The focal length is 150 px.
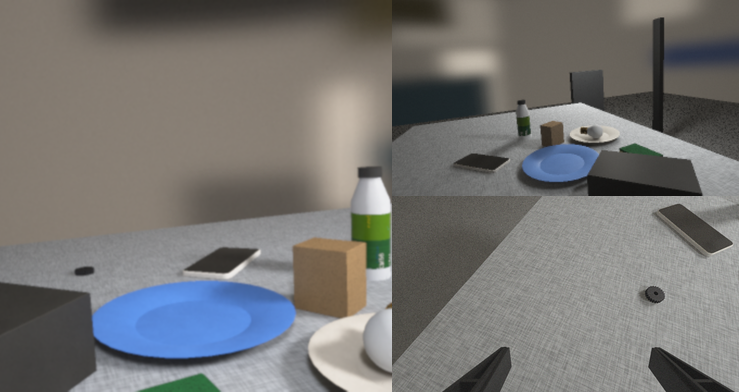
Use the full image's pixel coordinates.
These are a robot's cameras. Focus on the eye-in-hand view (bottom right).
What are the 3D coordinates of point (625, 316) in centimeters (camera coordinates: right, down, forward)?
(9.3, 3.5, 23.0)

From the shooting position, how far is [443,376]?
0.614ft

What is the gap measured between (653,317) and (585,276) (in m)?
0.127

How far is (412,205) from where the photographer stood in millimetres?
1549

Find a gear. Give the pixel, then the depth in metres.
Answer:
[657, 293], 0.243 metres

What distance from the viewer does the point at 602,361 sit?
0.199m

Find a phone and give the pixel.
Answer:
[694, 229]

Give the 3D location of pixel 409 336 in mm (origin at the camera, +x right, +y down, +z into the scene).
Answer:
(-984, 264, 933)

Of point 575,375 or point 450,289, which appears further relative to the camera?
point 450,289

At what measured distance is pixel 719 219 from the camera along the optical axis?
13.72 inches

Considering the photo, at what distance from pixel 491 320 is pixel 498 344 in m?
0.039

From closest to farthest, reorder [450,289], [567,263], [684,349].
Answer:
[684,349], [567,263], [450,289]

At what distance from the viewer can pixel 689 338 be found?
21.7 centimetres

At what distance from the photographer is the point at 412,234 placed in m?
1.355

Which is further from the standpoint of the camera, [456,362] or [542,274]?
[542,274]

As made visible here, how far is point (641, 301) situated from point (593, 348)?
0.367 ft

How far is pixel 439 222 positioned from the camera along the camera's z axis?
1438mm

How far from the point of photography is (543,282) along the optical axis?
256 millimetres

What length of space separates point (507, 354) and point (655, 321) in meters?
0.222
